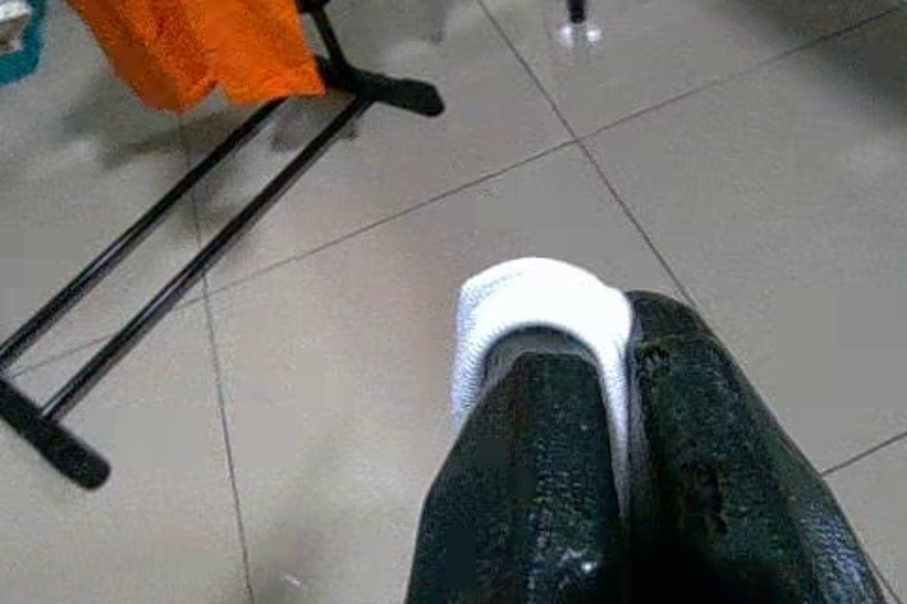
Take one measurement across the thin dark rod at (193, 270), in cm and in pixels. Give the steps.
True span ≈ 59.3 cm
Endpoints: (47, 417), (366, 98)
Span in pixels = sqrt((366 - 47)^2 + (417 - 98)^2) = 451 px
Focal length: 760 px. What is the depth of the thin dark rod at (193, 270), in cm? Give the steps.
Depth = focal length * true span / span in pixels = 760 * 59.3 / 451 = 99.9 cm
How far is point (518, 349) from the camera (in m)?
0.078
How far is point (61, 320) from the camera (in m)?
0.998
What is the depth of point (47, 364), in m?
0.956
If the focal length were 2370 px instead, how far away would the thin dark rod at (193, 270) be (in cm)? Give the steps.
Depth = focal length * true span / span in pixels = 2370 * 59.3 / 451 = 311.6 cm
